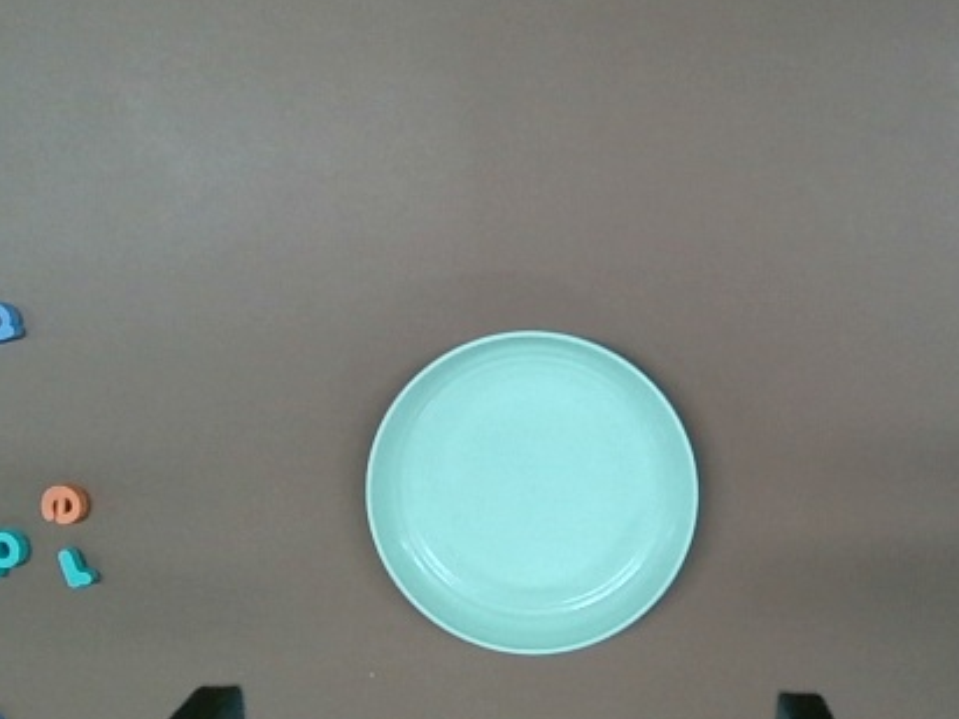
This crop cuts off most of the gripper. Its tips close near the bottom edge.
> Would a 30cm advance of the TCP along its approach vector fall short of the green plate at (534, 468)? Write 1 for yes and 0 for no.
1
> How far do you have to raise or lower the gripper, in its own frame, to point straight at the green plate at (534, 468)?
down by 3.7cm
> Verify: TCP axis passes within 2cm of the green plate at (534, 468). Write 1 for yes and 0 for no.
0
